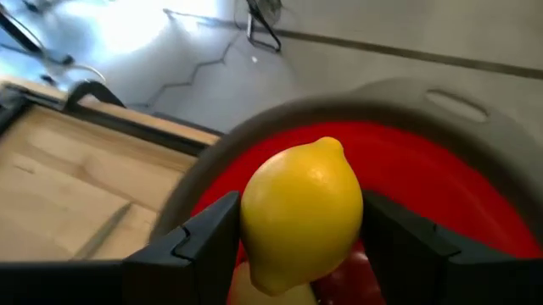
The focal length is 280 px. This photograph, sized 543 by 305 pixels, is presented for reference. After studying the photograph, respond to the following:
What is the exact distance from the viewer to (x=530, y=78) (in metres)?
1.442

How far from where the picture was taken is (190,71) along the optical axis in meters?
1.840

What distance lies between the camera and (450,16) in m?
1.785

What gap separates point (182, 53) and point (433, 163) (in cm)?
206.9

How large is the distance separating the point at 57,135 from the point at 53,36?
246.8cm

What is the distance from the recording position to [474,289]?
51 millimetres

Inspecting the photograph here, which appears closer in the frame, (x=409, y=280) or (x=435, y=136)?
(x=409, y=280)

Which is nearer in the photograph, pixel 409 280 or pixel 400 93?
pixel 409 280

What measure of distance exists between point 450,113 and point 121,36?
254.4 cm

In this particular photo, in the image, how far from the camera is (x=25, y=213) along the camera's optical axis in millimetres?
406

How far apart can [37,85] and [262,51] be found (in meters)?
1.485

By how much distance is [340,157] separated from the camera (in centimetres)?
9.8

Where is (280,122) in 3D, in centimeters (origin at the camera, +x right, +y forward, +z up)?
(0.2, 16.8, 1.8)

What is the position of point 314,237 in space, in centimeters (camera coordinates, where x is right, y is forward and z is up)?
(1.1, 8.2, -2.5)

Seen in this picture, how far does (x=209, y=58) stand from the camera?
1.884 m

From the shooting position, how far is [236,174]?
16.0 centimetres

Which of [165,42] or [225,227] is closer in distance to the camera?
[225,227]

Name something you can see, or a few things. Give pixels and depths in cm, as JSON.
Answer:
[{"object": "yellow lemon", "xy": [304, 212], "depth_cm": 8.2}, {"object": "red bowl", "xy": [450, 199], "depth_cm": 15.2}]
